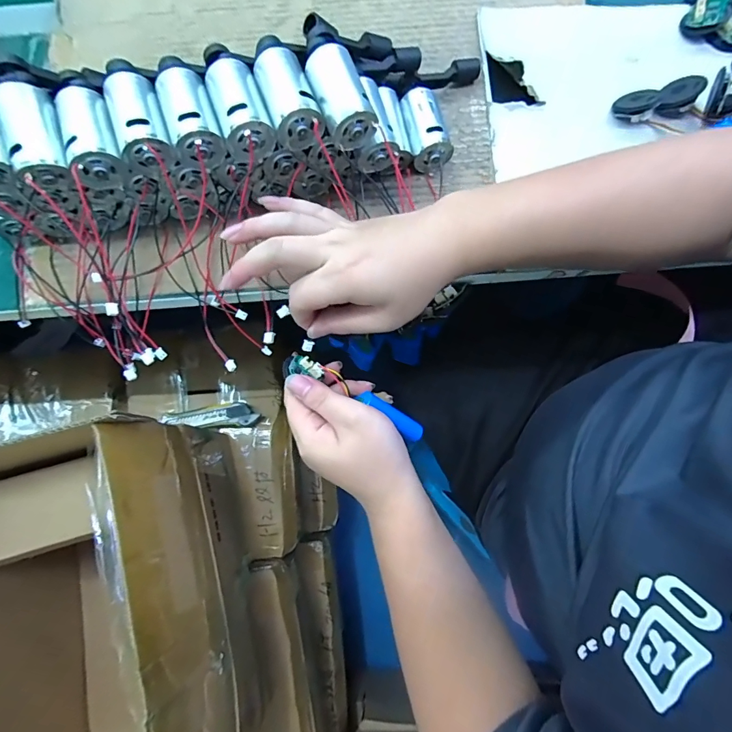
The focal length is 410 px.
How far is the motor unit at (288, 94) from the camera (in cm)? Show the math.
Edges: (265, 36), (309, 148)
Real size ≈ 8.8 cm
Apparent size = √((309 − 265)² + (148 − 36)²) = 120 px
Depth = focal length × real size ÷ apparent size = 410 × 8.8 ÷ 120 = 30.1 cm
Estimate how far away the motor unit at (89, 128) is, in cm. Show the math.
Edges: (71, 80), (104, 190)
Real size ≈ 8.2 cm
Apparent size = √((104 − 71)² + (190 − 80)²) = 115 px
Depth = focal length × real size ÷ apparent size = 410 × 8.2 ÷ 115 = 29.2 cm
